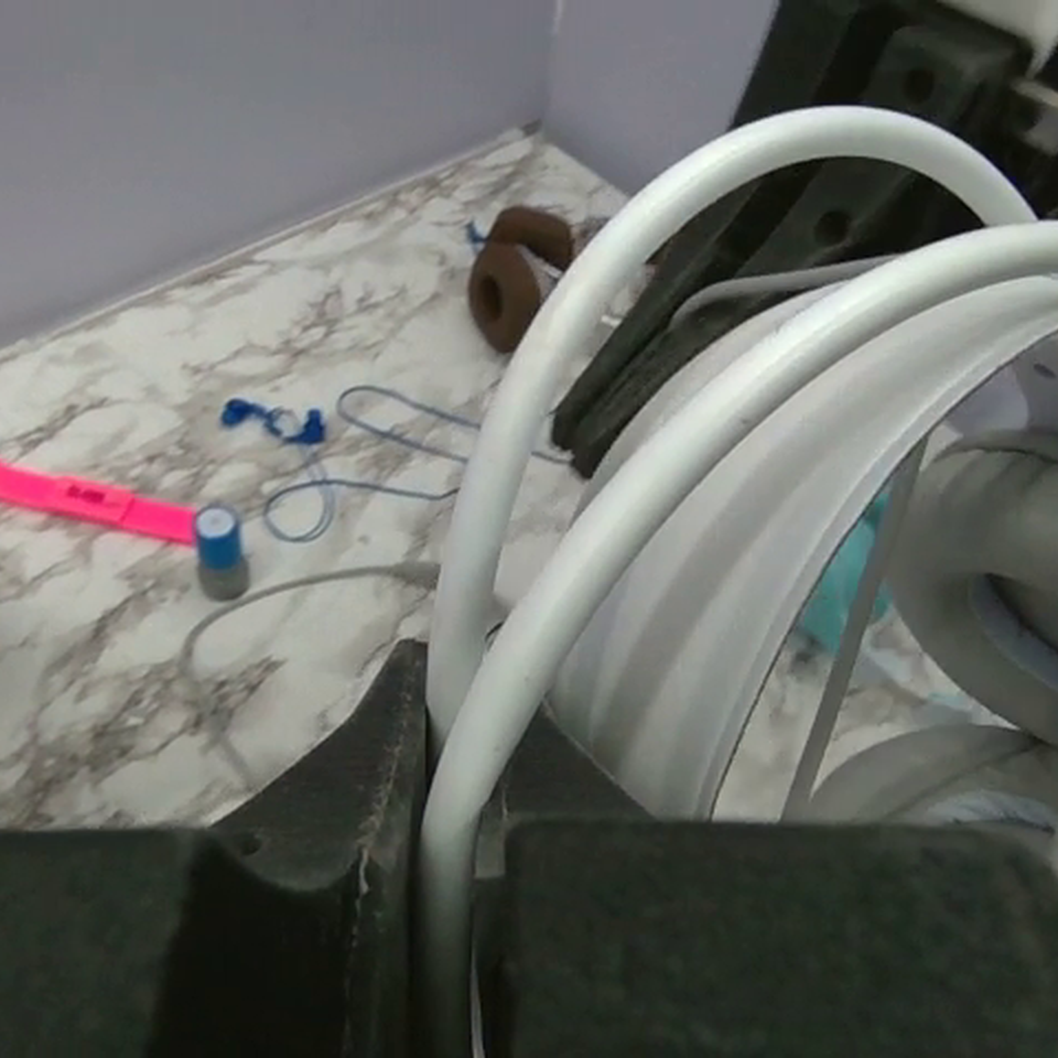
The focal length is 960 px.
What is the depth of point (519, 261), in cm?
73.8
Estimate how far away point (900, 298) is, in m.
0.099
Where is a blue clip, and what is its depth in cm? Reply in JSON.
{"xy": [272, 417], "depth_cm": 69.5}
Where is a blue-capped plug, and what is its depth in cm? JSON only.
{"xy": [217, 547], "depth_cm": 57.0}
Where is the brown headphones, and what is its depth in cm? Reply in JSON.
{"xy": [516, 261], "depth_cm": 73.9}
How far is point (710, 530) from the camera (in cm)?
12.2
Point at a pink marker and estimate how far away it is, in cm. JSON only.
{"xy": [84, 501], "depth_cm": 62.4}
